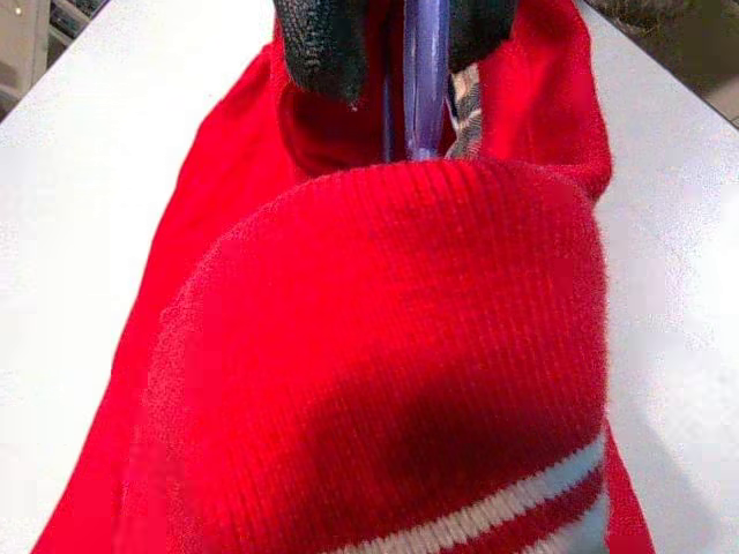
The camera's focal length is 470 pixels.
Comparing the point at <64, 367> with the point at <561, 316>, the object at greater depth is the point at <64, 367>.
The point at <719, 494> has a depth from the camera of 5.9 inches.
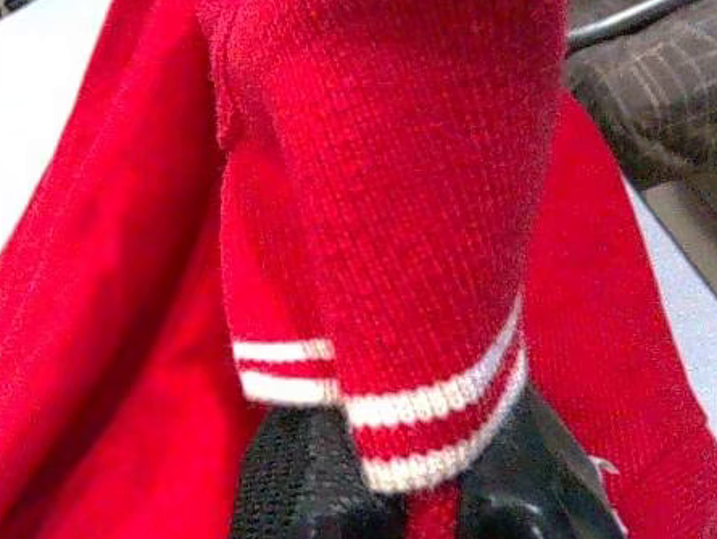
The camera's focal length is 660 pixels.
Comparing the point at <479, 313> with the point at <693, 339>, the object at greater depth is the point at <693, 339>.
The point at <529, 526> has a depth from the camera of 2.2 inches.
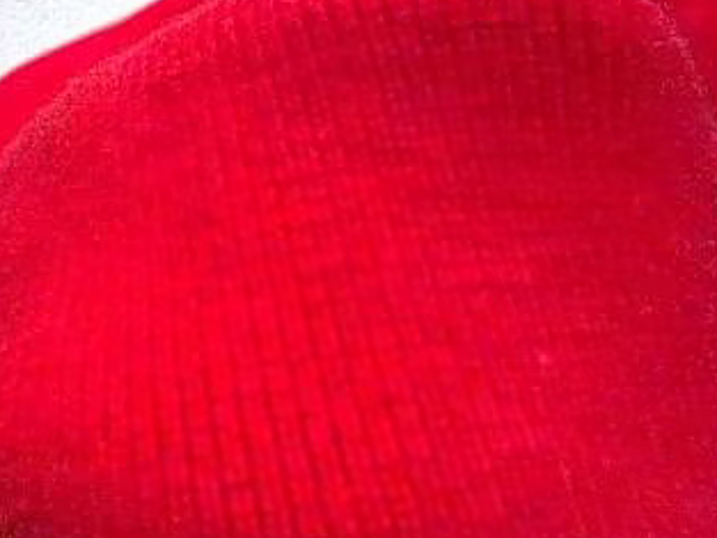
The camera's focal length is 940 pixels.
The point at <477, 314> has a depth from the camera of 2.1 inches.
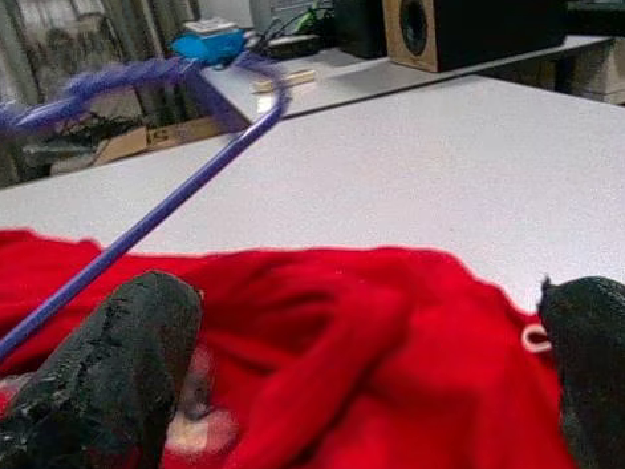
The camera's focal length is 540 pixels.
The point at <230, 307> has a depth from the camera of 10.6 inches.
